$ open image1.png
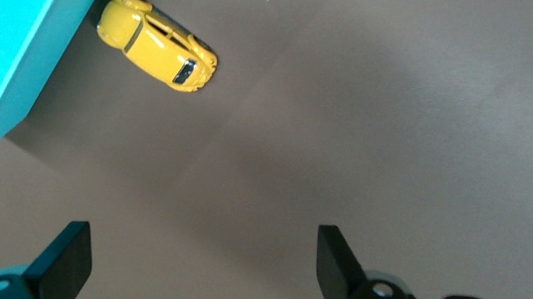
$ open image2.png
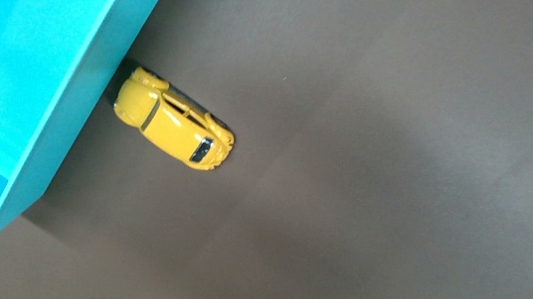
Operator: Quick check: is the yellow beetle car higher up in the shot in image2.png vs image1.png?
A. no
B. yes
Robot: A
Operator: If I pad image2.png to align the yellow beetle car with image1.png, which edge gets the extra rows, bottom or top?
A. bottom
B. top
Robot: A
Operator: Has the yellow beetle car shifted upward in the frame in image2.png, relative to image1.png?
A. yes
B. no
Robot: B
